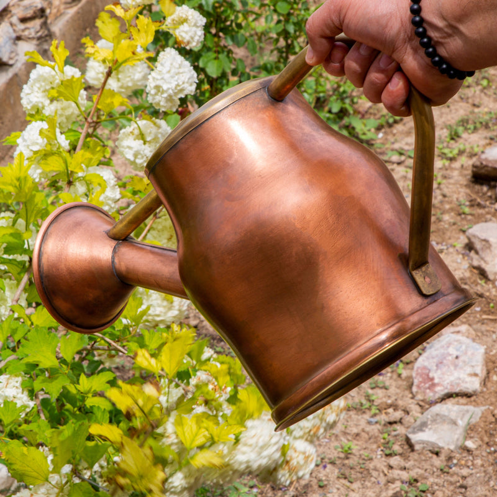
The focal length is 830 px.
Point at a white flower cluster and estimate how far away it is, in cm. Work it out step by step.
Location: (42, 98)
Opposite edges: (29, 75), (76, 118)
Size in pixels = √((76 − 29)² + (118 − 75)²) = 64 px
Physical size ≈ 7.7 cm
Depth = focal length × physical size ÷ size in pixels = 830 × 7.7 ÷ 64 = 99.9 cm
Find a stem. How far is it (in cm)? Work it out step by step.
Location: (93, 109)
Opposite edges: (76, 151), (110, 66)
Size in pixels = √((110 − 76)² + (151 − 66)²) = 92 px
Physical size ≈ 10.5 cm
Depth = focal length × physical size ÷ size in pixels = 830 × 10.5 ÷ 92 = 94.7 cm
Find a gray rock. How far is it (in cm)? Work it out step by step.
Location: (443, 427)
Opposite edges: (408, 442), (486, 408)
Size in pixels = √((486 − 408)² + (442 − 408)²) = 85 px
Physical size ≈ 12.9 cm
Depth = focal length × physical size ÷ size in pixels = 830 × 12.9 ÷ 85 = 126.0 cm
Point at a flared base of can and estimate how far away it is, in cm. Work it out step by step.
Location: (370, 358)
Opposite edges: (275, 421), (469, 294)
Size in pixels = √((469 − 275)² + (421 − 294)²) = 232 px
Physical size ≈ 17.3 cm
Depth = focal length × physical size ÷ size in pixels = 830 × 17.3 ÷ 232 = 61.9 cm
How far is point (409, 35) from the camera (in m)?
0.63
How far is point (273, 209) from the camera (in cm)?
62.1
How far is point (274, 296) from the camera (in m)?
0.62
